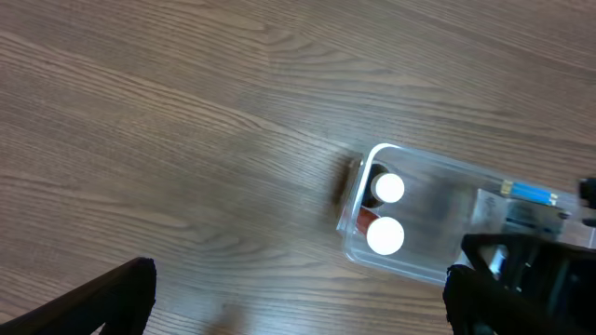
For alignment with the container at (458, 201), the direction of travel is right.
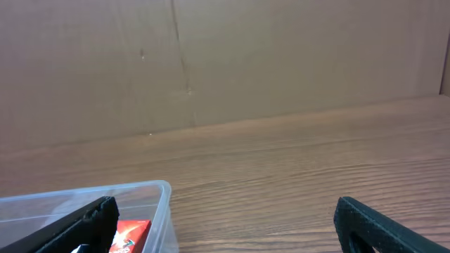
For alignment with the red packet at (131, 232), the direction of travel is left.
